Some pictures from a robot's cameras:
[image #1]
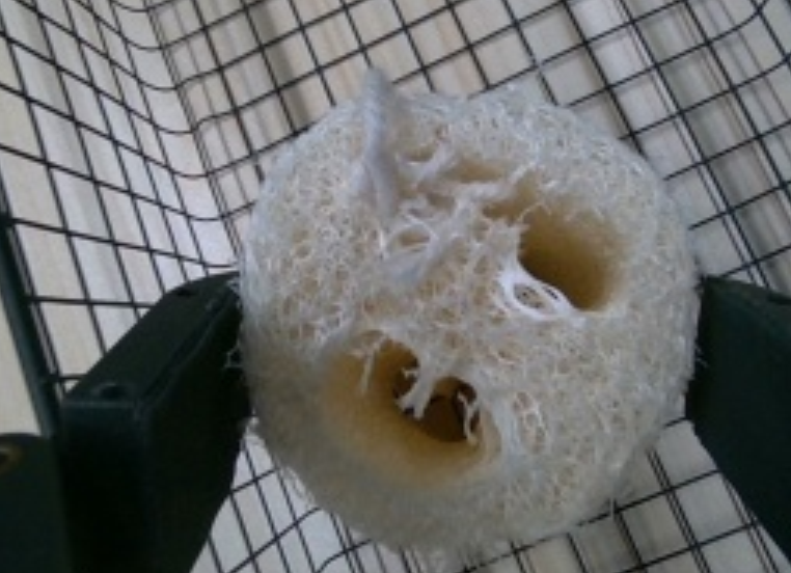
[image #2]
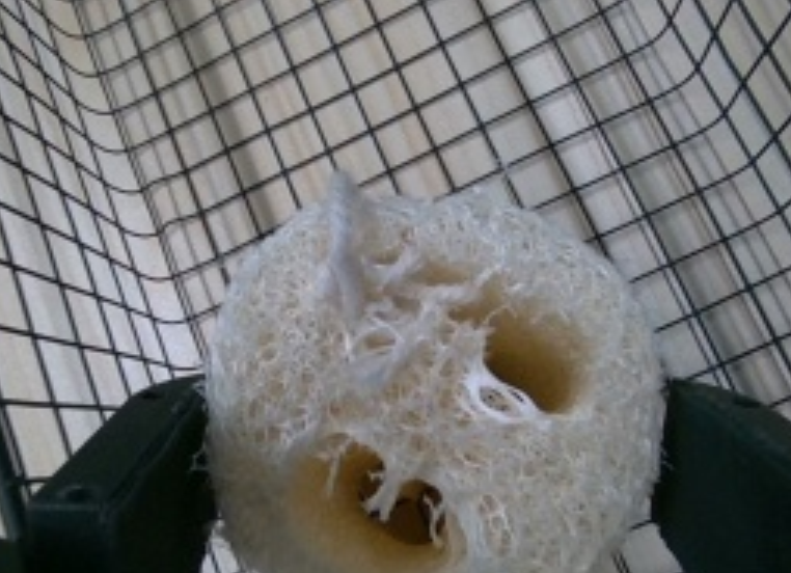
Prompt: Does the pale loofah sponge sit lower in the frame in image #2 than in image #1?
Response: yes

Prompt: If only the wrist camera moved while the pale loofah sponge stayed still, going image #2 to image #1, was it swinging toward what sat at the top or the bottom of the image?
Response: the bottom

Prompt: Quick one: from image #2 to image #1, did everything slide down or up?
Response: up

